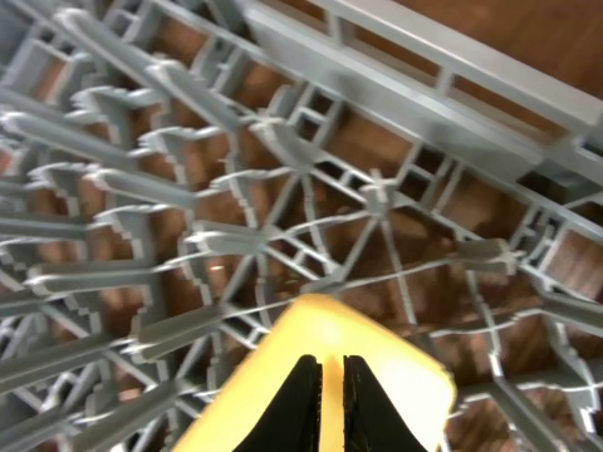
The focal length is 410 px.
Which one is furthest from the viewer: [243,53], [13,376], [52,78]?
[52,78]

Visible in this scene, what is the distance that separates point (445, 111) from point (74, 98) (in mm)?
224

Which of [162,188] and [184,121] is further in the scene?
[184,121]

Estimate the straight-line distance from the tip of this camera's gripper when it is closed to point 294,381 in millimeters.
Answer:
20

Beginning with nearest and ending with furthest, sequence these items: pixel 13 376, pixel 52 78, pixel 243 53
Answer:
pixel 13 376, pixel 243 53, pixel 52 78

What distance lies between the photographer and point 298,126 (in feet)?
0.809

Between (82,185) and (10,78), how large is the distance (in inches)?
3.50

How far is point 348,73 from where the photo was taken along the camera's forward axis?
20.4 cm

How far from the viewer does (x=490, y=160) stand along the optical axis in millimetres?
200

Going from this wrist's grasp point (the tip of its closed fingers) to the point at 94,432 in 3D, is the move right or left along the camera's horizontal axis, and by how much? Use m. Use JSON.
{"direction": "left", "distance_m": 0.099}

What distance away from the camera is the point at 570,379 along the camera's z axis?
19.7 cm

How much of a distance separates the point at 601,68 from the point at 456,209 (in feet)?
0.392

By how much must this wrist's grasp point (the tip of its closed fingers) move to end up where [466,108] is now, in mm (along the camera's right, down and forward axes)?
(67, -87, 81)

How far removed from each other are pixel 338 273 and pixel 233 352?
0.080m

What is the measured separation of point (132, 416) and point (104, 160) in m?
0.143

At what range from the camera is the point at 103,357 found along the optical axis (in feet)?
0.835

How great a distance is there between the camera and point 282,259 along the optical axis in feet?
0.796

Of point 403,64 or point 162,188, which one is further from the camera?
point 162,188

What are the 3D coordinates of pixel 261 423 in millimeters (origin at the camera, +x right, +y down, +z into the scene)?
(-6, 30, 63)

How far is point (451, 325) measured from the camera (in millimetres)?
227

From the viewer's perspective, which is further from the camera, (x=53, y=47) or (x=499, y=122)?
(x=53, y=47)

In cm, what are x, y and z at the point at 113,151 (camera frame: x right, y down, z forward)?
(-11.2, -4.5, 25.2)

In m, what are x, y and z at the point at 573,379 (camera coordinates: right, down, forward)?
(0.138, 0.078, 0.196)

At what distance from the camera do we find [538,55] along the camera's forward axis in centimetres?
23.3

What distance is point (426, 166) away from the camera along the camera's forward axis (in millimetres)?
233

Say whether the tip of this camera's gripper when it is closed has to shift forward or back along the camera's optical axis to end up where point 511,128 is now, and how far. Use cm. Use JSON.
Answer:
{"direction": "forward", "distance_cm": 7.5}

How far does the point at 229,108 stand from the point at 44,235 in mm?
131
